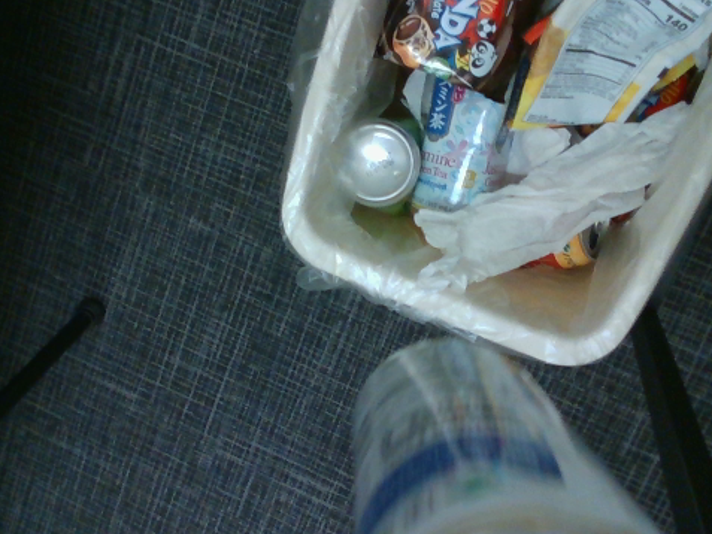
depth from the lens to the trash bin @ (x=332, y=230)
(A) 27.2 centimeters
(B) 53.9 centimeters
B
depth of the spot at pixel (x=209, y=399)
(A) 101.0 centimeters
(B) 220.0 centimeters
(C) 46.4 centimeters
A
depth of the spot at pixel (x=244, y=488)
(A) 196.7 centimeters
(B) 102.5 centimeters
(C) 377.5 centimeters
B
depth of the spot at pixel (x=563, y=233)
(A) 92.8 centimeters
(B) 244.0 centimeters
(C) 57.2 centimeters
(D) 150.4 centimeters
C
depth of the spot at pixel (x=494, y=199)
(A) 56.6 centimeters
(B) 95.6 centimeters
A
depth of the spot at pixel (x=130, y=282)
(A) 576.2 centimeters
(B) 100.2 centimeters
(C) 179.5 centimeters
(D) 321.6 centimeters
B
